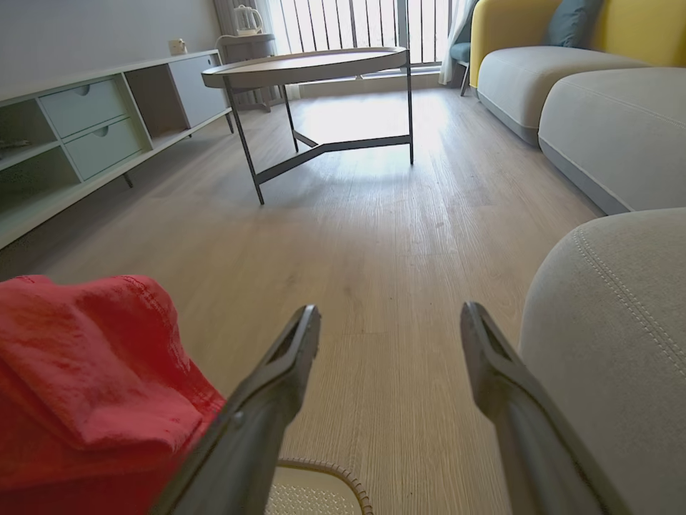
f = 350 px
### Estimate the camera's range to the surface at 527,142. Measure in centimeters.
Somewhere near 152.4 centimeters.

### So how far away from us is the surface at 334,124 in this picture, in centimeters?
It's roughly 233.8 centimeters from the lens.

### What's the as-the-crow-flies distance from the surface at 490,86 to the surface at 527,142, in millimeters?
Straight line: 625 millimeters.

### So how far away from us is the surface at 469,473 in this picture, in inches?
19.5 inches, roughly.

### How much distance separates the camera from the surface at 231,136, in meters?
Maybe 2.412 meters.

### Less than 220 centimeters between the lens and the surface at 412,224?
yes

